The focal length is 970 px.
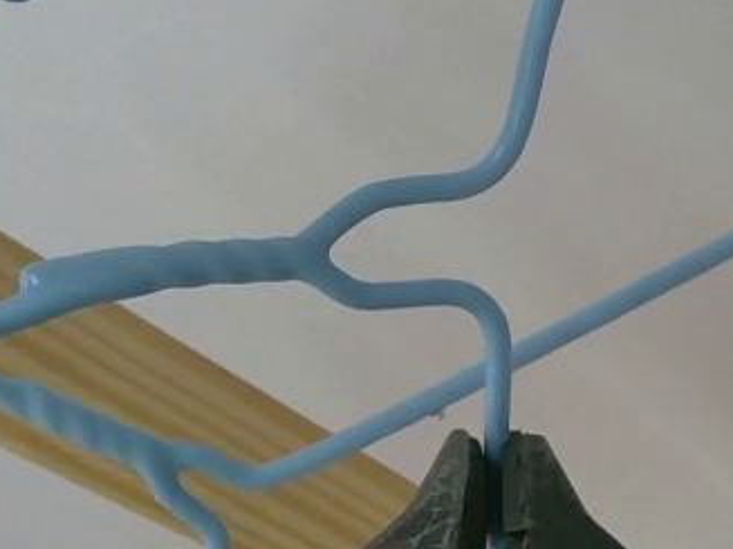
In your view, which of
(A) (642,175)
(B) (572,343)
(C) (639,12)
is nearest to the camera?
(C) (639,12)

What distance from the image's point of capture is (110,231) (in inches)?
19.64

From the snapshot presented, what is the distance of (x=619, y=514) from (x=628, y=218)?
231 mm

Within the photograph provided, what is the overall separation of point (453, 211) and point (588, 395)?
0.460ft

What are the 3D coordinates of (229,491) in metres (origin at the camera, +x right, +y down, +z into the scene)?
(-0.039, 0.065, 0.296)

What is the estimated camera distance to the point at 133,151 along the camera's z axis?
1.518 feet

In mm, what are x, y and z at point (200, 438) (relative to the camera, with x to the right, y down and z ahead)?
(-47, 48, 291)

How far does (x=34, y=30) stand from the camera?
431 mm

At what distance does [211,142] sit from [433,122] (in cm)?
10.2

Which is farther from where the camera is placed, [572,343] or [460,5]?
[572,343]

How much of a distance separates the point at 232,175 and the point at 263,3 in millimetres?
90

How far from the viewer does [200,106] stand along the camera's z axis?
43.9 cm

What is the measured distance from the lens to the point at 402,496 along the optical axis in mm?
330

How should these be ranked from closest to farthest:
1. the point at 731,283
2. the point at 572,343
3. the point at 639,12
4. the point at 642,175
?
the point at 639,12 → the point at 642,175 → the point at 731,283 → the point at 572,343

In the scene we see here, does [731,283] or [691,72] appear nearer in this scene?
[691,72]

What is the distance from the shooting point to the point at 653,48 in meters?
0.375

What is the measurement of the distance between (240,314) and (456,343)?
0.113 m

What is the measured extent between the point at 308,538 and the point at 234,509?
26 mm

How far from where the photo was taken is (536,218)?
17.42 inches

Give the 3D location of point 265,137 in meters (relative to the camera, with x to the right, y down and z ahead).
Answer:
(-0.042, -0.060, 0.444)

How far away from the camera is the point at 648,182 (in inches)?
16.42

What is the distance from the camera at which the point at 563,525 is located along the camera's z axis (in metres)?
0.102

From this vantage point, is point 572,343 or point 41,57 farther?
point 572,343
